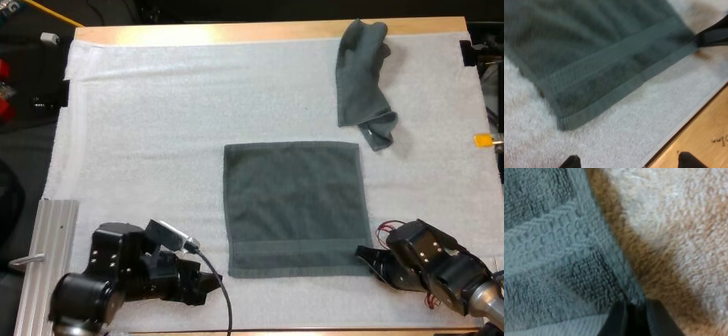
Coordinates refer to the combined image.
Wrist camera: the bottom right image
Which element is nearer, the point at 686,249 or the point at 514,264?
the point at 686,249

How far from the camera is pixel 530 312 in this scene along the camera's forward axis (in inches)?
6.18

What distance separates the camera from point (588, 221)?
12.7cm

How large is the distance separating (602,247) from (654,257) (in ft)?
0.087

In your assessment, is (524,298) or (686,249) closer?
(686,249)

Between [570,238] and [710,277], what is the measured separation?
6.7cm

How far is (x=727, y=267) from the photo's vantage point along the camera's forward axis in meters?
0.106

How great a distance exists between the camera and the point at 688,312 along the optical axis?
4.57 inches

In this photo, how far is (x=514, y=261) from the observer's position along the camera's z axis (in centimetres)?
15.2

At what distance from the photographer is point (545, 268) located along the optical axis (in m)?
0.144

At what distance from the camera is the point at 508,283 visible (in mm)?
157

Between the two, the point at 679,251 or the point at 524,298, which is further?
the point at 524,298

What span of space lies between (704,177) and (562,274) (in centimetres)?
8.3

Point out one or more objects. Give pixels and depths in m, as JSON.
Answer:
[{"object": "towel", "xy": [530, 241], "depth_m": 0.145}]

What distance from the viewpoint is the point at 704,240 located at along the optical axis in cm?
10.6

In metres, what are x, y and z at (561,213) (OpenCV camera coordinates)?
(-0.026, -0.019, 0.133)

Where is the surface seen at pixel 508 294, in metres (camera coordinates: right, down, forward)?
(-0.062, 0.024, 0.159)

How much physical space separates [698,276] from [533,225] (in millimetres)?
86
